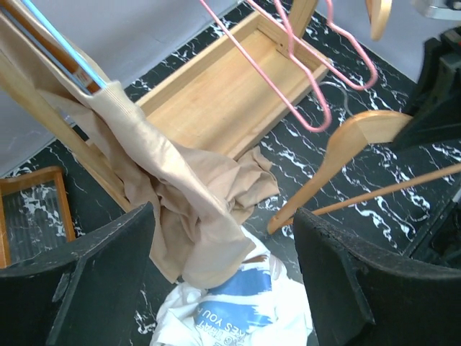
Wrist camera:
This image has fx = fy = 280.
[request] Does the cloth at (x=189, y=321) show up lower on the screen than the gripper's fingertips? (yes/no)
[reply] Yes.
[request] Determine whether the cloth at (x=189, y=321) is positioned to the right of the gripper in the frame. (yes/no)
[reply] No.
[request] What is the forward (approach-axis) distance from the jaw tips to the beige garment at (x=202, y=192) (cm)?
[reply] 4.6 centimeters.
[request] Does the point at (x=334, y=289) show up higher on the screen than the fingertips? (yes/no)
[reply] No.
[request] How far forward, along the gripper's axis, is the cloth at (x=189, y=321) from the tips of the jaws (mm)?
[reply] 28 millimeters.
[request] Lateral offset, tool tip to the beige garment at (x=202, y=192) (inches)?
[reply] Left: 0.6 inches.
